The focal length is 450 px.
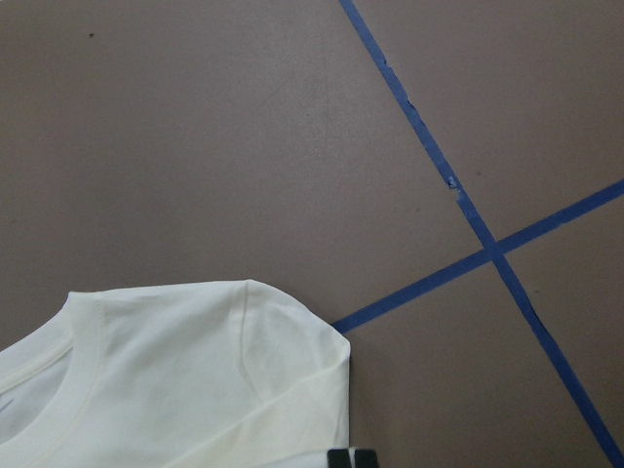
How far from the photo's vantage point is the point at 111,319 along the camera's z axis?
332 mm

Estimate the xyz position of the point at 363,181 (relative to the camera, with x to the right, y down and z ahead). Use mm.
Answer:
(39, -39, 348)

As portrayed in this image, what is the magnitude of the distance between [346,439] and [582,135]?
0.936 feet

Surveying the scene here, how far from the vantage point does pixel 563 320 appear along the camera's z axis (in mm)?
313

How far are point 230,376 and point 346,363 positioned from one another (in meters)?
0.08

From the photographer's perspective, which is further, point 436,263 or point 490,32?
point 490,32

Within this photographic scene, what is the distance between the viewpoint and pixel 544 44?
1.204 ft

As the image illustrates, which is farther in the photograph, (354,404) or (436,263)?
(436,263)

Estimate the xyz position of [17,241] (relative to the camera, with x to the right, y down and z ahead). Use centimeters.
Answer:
(-23.4, 0.7, 35.5)

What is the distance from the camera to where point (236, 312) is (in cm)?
33.0

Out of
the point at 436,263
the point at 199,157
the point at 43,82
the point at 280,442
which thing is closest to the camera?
the point at 280,442

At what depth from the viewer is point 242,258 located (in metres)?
0.34

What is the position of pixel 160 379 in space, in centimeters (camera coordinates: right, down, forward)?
(-10.8, 10.4, 31.9)

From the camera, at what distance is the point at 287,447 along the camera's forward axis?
300 mm

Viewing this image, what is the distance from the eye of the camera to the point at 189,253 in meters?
0.34

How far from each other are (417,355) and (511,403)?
2.66 inches

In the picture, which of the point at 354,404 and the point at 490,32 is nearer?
the point at 354,404

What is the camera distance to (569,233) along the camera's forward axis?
0.33 meters

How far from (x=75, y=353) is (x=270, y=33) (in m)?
0.30

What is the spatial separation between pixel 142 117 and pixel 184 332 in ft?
0.60

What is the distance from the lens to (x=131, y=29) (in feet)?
1.31

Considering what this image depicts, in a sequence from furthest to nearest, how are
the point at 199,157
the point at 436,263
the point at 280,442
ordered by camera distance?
the point at 199,157 → the point at 436,263 → the point at 280,442

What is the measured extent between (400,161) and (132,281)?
0.737 feet
